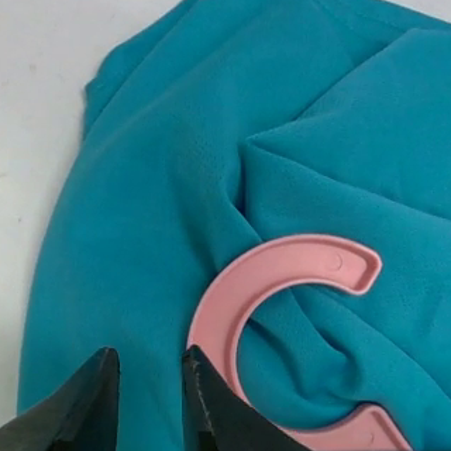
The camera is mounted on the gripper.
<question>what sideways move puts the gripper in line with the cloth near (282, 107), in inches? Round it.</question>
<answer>Right 2 in.</answer>
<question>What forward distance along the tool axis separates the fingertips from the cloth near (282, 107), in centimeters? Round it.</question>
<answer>9 cm.</answer>
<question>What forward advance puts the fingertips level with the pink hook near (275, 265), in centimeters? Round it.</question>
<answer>4 cm.</answer>
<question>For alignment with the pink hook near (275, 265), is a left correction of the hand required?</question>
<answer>No.</answer>
